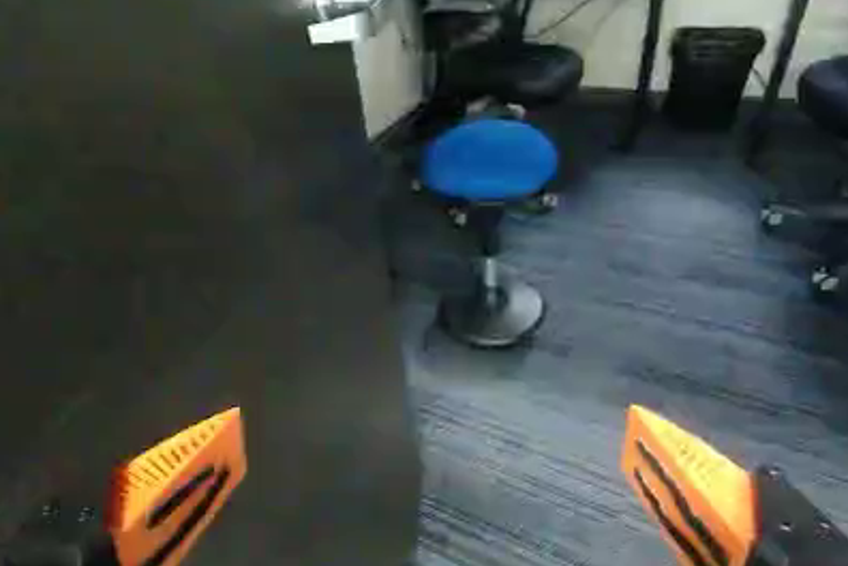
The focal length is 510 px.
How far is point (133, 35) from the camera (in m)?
0.24
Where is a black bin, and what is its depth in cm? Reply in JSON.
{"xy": [714, 56], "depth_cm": 218.1}
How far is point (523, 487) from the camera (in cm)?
113.7
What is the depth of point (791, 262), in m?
1.61
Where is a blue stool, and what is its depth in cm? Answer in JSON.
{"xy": [495, 164], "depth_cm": 118.0}
